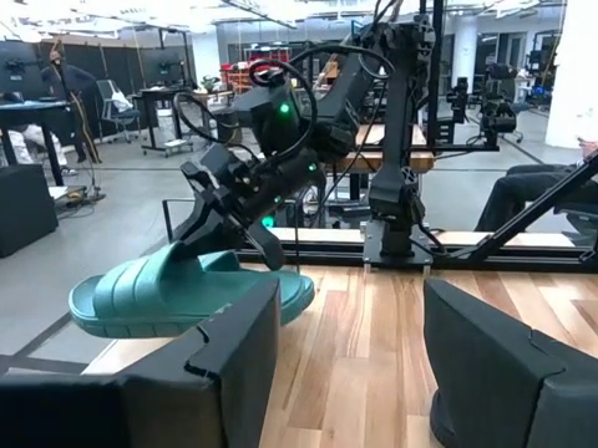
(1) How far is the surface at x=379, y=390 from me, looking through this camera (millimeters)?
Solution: 485
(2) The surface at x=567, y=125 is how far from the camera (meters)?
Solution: 4.757
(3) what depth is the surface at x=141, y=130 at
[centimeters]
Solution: 598.0
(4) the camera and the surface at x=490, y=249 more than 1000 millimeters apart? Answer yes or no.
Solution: No.
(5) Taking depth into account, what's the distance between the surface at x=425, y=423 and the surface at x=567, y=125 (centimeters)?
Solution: 554.8
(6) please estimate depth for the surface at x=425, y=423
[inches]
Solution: 17.0
